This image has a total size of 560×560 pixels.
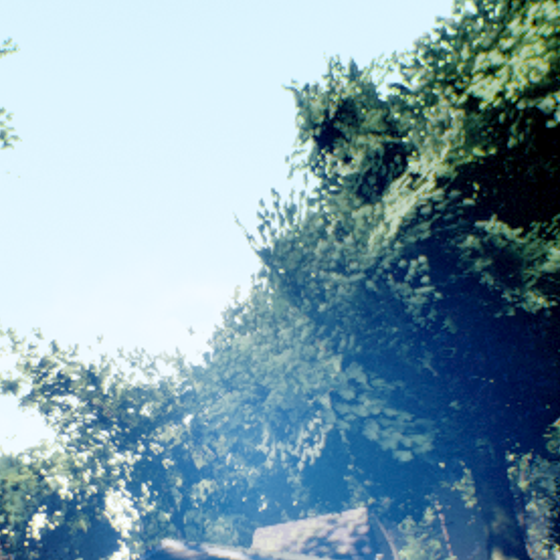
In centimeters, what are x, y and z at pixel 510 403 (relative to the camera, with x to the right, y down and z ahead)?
(774, 439, 2257)

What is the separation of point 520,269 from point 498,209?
3.40 meters

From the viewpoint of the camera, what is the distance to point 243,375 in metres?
27.8

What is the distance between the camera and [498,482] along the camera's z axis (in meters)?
27.4

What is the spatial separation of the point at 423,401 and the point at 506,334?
11.7ft

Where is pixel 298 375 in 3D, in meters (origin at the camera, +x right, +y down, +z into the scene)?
(0.71, 4.37, 28.52)

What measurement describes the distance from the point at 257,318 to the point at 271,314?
854 millimetres

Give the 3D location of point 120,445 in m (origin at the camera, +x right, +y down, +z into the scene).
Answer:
(-11.28, 11.73, 43.20)

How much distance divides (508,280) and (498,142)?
158 inches

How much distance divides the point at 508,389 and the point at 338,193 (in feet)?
36.7

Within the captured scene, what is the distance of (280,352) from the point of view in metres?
29.4

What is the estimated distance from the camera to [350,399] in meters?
25.9

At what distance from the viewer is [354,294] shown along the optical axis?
19534 mm

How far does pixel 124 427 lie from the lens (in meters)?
47.8

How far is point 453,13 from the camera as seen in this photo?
78.0ft

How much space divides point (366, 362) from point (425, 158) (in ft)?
30.8

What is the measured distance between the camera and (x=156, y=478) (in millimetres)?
43866

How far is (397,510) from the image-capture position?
31936 millimetres
